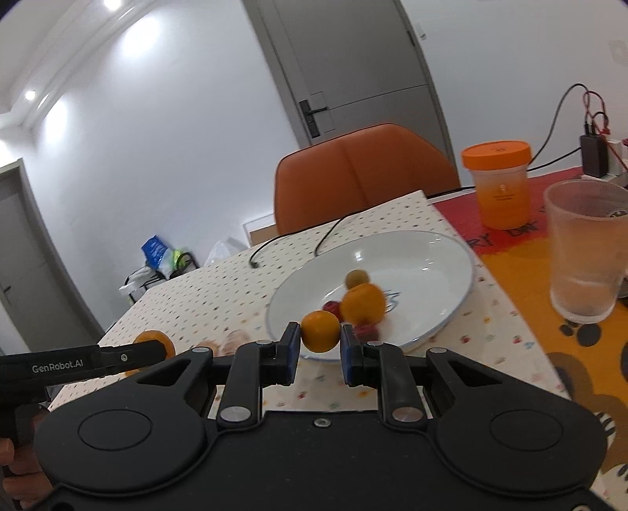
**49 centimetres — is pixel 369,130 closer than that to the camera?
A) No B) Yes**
A

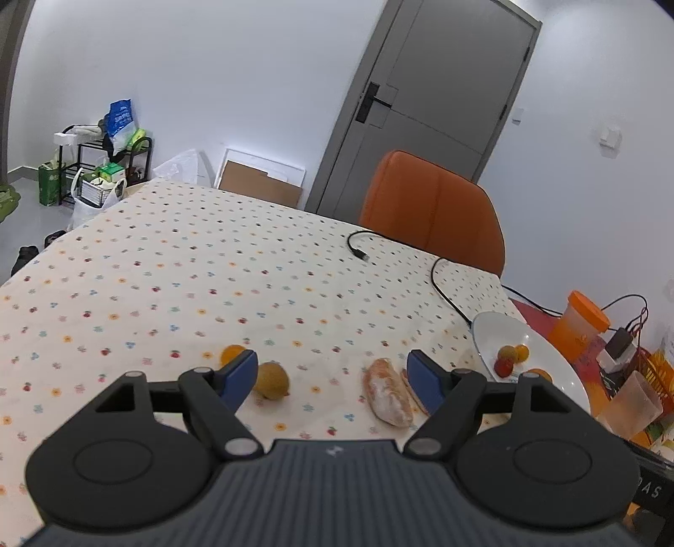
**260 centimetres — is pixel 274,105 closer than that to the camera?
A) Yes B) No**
A

